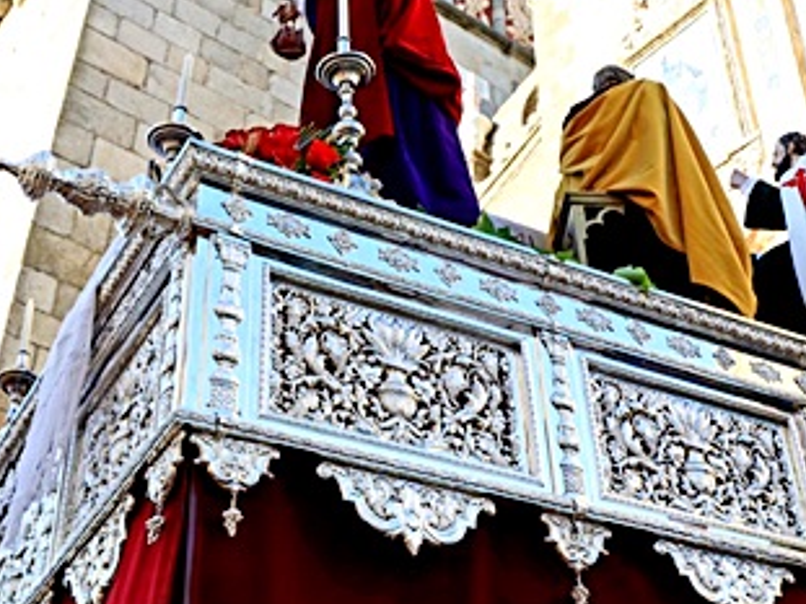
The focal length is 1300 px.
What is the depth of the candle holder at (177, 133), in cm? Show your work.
Opposite edges: (146, 145), (189, 116)
Real size ≈ 17.4 cm
Apparent size = √((189 − 146)² + (145 − 116)²) = 52 px
Depth = focal length × real size / apparent size = 1300 × 17.4 / 52 = 435.0 cm
